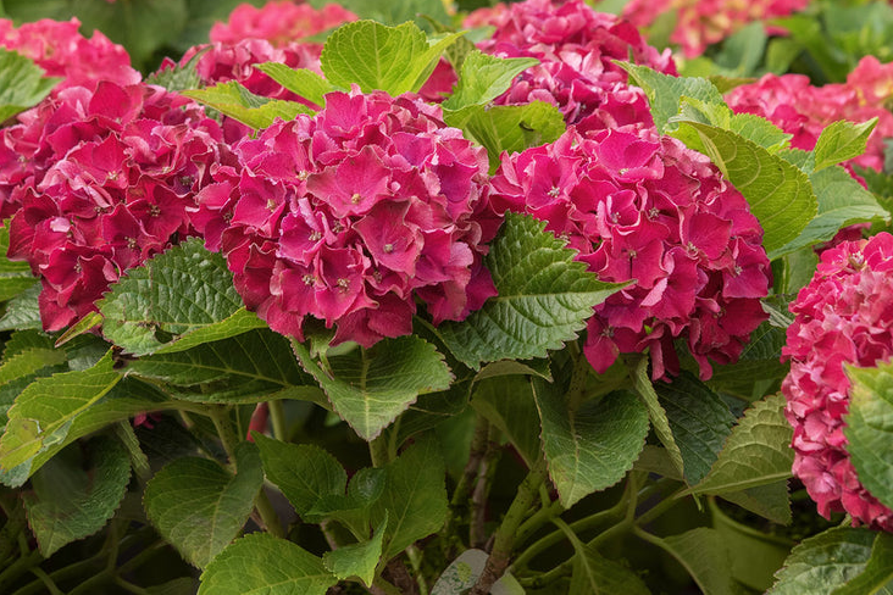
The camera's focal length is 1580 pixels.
Depth-wise, of the spot at pixel (367, 209) and the spot at pixel (112, 106), the nearer is the spot at pixel (367, 209).
Relative to the camera, the green leaf near (527, 298) sits at a depth of 798 millimetres.
The spot at pixel (532, 17) has a depth from the camera of 1033 millimetres.
